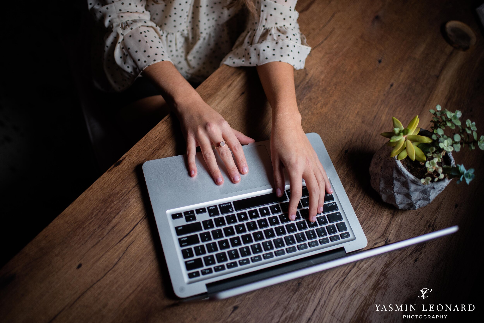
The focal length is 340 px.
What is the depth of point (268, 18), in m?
0.688
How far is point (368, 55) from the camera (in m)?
0.760
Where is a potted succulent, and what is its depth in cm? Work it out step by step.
Pixel: (422, 159)
Edges: (378, 192), (474, 122)
Size in the image = √((474 − 378)² + (192 − 122)²) = 119 px
Real size ≈ 18.3 cm
Depth = focal length × real size / size in the image = 340 × 18.3 / 119 = 52.3 cm
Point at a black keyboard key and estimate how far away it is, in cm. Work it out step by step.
Pixel: (258, 201)
Edges: (233, 206), (285, 196)
Size in the image = √((285 − 233)² + (206 − 196)²) = 53 px
Real size ≈ 8.3 cm
Depth = focal length × real size / size in the image = 340 × 8.3 / 53 = 53.2 cm
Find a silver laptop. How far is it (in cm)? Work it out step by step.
Pixel: (249, 227)
Edges: (155, 217), (455, 230)
Size in the image = √((455 − 155)² + (230 − 217)²) = 300 px
Real size ≈ 45.5 cm
Depth = focal length × real size / size in the image = 340 × 45.5 / 300 = 51.6 cm
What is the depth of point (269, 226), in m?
0.521
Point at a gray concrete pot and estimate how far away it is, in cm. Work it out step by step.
Pixel: (402, 182)
Edges: (370, 170), (436, 195)
Size in the image = √((436 − 370)² + (195 − 170)²) = 71 px
Real size ≈ 11.6 cm
Depth = focal length × real size / size in the image = 340 × 11.6 / 71 = 55.5 cm
